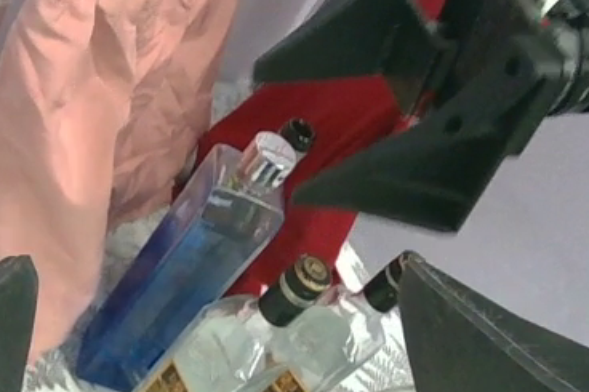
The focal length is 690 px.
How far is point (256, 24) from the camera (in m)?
1.04
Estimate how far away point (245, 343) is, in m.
0.50
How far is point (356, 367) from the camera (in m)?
0.57
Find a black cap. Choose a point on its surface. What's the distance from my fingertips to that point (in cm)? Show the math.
Where the fingertips would meet: at (220, 273), depth ≈ 14.9 cm
Black cap: at (304, 282), depth ≈ 46.1 cm
Forward = object depth − fingertip depth = 46.1 − 14.9 = 31.2 cm
Right of the fingertips ≈ 5.2 cm
Down from the fingertips ≈ 4.5 cm
Straight-line distance = √(forward² + right² + down²) = √(31.2² + 5.2² + 4.5²) = 31.9 cm
